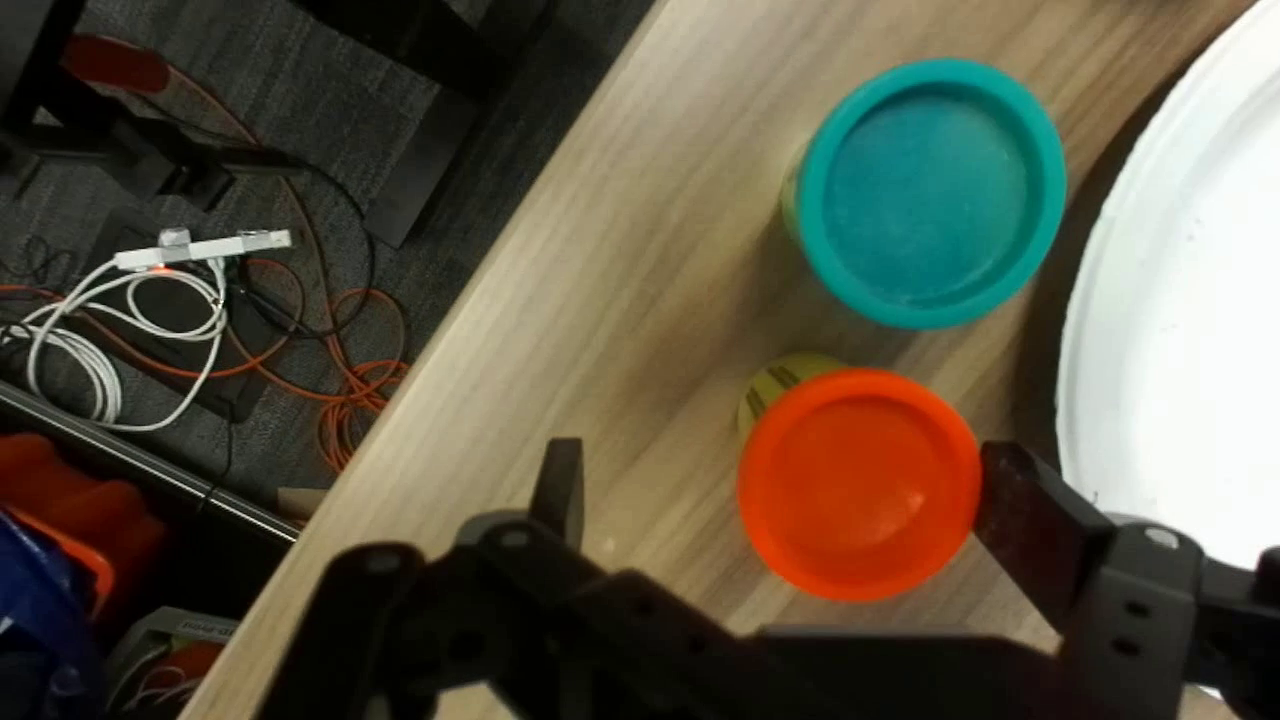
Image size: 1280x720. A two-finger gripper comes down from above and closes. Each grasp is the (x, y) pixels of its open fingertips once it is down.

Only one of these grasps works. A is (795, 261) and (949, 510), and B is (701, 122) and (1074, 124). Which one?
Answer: B

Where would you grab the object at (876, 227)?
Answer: [[757, 57], [1016, 311]]

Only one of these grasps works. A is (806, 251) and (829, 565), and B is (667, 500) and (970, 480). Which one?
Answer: B

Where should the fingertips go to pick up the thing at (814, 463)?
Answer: [[677, 383], [957, 520]]

